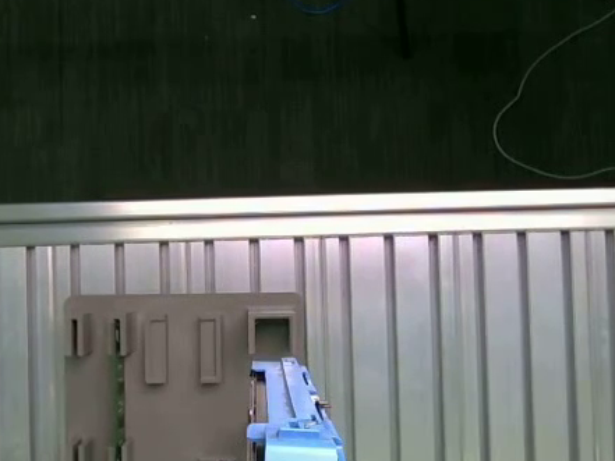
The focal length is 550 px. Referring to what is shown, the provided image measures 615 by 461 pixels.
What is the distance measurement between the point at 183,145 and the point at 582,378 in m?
1.041

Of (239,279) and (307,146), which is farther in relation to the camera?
(307,146)

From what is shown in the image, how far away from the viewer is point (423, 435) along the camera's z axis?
490 mm

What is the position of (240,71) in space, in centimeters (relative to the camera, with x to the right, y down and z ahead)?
(-16.5, -38.7, 135.1)

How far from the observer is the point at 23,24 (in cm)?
130.6

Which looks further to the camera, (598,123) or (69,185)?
(598,123)

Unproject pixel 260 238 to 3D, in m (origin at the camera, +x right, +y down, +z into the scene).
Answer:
(-0.043, 0.008, 0.487)

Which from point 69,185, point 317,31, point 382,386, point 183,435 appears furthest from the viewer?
point 317,31

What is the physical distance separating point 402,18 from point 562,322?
3.357ft

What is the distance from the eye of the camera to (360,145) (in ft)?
4.490

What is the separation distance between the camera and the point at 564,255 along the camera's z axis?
51.3 cm

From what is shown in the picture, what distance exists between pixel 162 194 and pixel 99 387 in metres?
0.902

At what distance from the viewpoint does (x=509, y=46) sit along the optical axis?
142.2 centimetres

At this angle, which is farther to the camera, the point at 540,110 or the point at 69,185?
the point at 540,110

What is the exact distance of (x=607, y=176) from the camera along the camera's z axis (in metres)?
1.429

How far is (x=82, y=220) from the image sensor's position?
18.59 inches

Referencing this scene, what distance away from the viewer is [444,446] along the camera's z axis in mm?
491

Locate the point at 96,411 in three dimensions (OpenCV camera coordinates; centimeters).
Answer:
(-18.2, 15.6, 45.5)

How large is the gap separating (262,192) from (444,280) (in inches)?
34.57

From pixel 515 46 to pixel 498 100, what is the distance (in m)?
0.143

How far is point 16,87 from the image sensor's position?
129.5 cm

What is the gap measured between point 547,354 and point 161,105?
3.553ft

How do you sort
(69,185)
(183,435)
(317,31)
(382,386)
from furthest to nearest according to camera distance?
(317,31) > (69,185) > (382,386) > (183,435)
